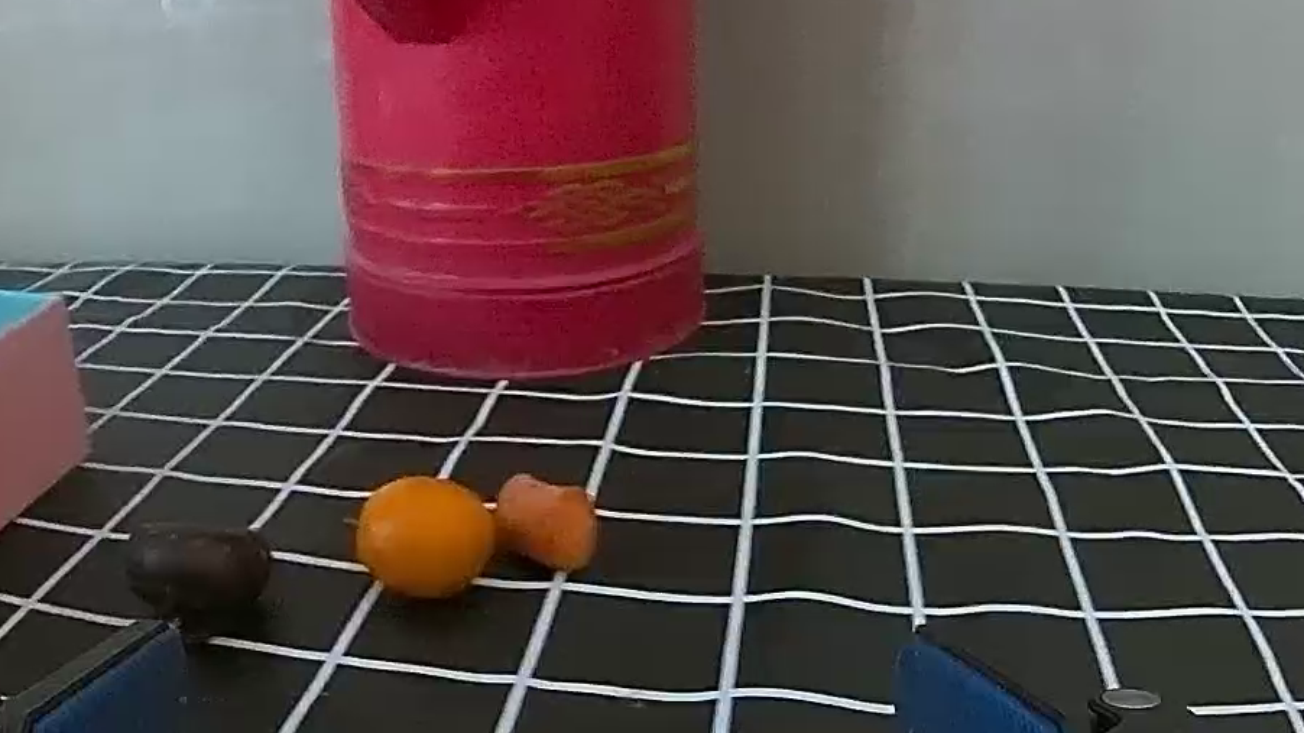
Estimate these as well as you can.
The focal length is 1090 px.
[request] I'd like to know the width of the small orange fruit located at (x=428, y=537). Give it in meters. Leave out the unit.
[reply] 0.034
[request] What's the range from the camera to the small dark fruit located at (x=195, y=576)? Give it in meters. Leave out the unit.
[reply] 0.246
